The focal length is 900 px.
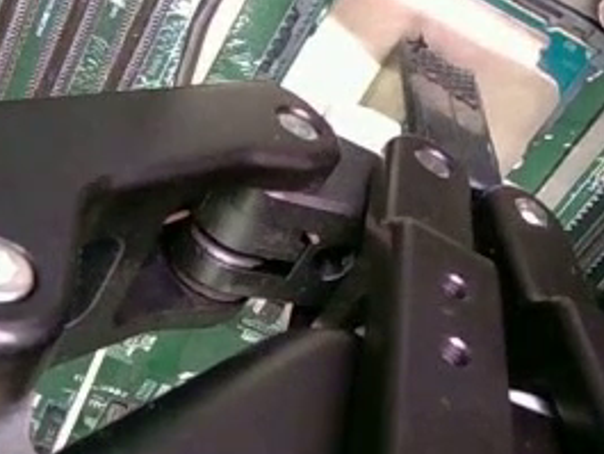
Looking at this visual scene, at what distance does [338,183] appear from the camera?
0.117 metres

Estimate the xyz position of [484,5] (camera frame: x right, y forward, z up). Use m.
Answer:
(0.030, 0.143, 0.036)

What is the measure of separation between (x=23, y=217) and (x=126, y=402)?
143 millimetres

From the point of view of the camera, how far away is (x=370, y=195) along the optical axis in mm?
117

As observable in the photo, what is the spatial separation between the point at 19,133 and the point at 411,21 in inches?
3.02

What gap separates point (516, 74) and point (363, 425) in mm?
91

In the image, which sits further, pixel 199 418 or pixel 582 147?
pixel 582 147

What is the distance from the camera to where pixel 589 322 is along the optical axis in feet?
0.328

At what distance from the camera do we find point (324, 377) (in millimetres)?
82

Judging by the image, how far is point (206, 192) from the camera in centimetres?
10.4

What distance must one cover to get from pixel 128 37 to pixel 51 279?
0.294 feet

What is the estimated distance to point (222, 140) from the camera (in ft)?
0.337

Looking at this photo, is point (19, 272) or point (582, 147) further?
point (582, 147)

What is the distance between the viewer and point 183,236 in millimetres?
112

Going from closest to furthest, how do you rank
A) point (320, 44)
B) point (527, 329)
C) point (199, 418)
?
point (199, 418) → point (527, 329) → point (320, 44)

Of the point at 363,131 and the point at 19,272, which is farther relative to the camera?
the point at 363,131

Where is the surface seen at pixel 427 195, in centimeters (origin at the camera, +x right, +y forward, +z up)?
(1.6, 11.3, 0.4)

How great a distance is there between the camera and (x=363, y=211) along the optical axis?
0.115 meters

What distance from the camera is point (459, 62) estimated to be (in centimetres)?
14.9

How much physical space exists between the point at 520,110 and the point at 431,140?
26 mm

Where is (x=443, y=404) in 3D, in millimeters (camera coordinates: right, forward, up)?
(12, 76, -15)

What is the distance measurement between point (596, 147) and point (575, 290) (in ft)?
0.200

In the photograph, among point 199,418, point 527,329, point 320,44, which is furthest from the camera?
point 320,44
